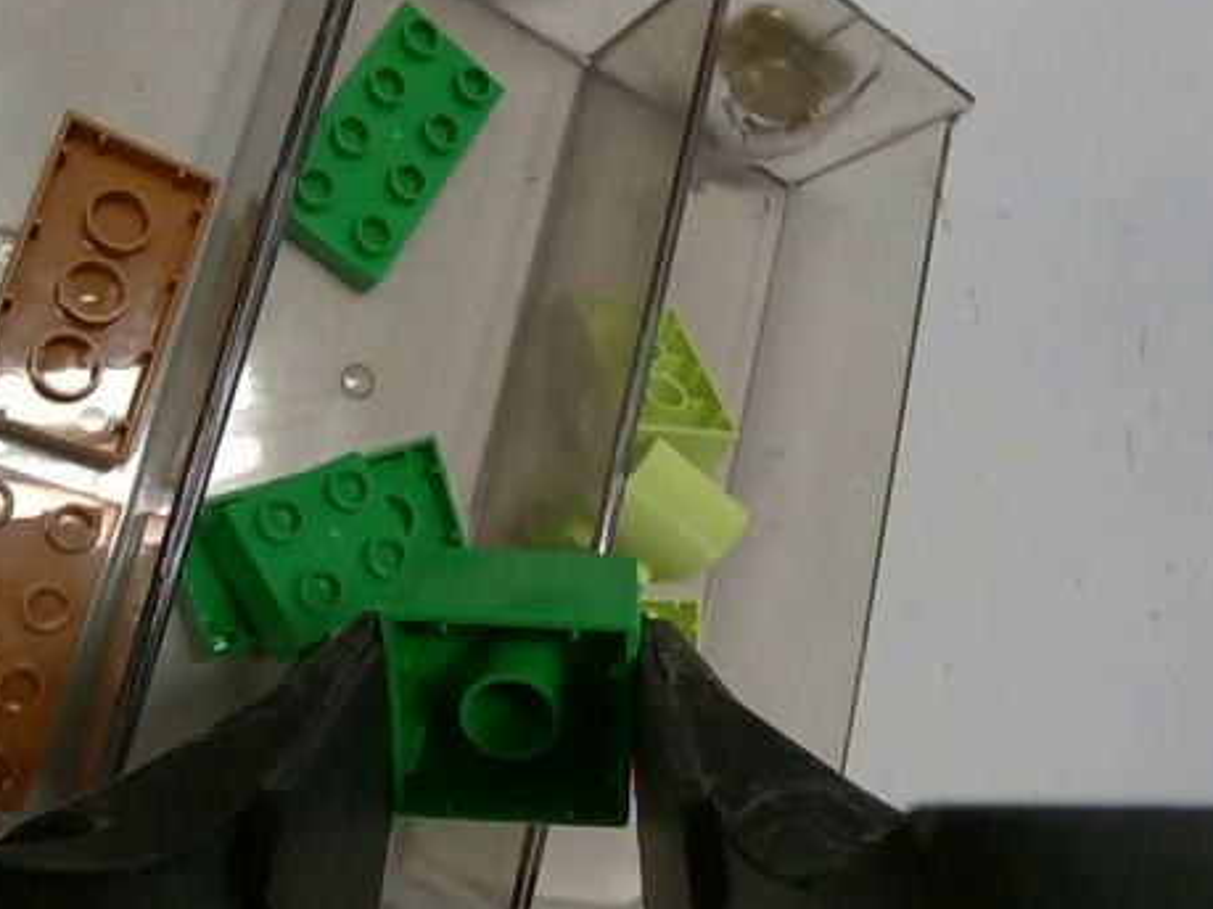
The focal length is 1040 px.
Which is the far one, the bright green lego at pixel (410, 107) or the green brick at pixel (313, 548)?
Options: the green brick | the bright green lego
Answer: the bright green lego
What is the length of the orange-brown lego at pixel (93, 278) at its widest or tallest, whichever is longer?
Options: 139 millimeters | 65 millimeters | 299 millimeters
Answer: 65 millimeters
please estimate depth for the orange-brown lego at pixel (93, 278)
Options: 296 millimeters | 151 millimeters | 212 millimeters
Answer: 212 millimeters
